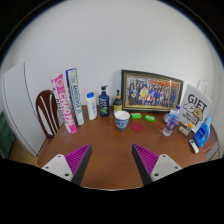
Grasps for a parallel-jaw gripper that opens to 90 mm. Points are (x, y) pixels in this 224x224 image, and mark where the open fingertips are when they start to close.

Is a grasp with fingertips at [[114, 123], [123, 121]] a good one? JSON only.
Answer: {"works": false, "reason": "slips"}

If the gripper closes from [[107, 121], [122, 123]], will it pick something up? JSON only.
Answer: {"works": false, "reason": "finger_hits_object"}

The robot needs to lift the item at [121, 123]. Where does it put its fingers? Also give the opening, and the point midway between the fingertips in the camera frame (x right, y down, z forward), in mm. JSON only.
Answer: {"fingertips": [[114, 121], [129, 122]], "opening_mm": 90, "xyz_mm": [55, 63, 522]}

